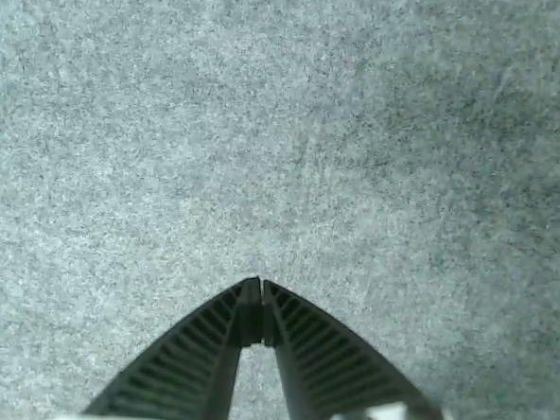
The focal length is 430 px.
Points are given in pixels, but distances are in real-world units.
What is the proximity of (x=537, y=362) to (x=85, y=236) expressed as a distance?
10.71 inches

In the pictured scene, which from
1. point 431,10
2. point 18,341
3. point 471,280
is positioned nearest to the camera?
point 431,10

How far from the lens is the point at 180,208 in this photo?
0.244 m

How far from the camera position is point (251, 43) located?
0.226 m

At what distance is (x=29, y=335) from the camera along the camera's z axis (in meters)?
0.264

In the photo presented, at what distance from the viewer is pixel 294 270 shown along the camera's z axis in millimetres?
245

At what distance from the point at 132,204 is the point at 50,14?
0.359ft

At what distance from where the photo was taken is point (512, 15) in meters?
0.215

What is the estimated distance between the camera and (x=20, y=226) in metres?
0.253

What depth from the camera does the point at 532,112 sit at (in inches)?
8.72

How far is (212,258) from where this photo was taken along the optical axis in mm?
247

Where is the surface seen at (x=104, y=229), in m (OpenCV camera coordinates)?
(-0.102, 0.011, 0.250)

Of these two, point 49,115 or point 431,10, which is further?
point 49,115

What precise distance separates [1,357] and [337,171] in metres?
0.237

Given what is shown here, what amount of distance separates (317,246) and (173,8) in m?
0.148

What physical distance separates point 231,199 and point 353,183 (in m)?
0.069

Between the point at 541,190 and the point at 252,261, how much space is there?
0.162m

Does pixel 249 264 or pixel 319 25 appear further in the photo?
pixel 249 264

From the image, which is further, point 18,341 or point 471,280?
point 18,341

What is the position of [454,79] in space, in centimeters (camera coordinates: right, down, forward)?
(9.0, -6.7, 22.2)

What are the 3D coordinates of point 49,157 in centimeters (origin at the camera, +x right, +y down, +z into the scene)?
(-13.0, -3.0, 24.5)

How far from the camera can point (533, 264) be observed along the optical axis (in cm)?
23.5

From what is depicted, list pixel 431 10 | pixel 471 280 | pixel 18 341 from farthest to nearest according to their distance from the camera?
1. pixel 18 341
2. pixel 471 280
3. pixel 431 10
